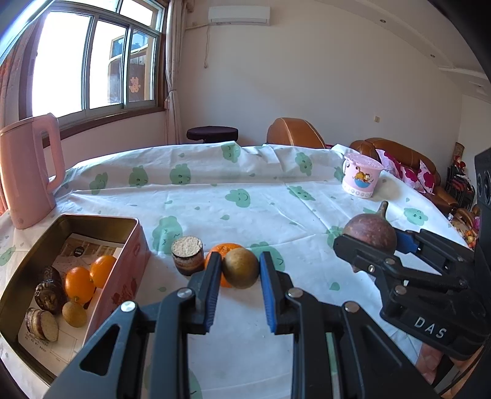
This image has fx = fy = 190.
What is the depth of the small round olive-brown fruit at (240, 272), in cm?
12.0
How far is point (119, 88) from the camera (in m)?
1.209
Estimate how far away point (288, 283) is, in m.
0.090
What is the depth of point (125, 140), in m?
1.403
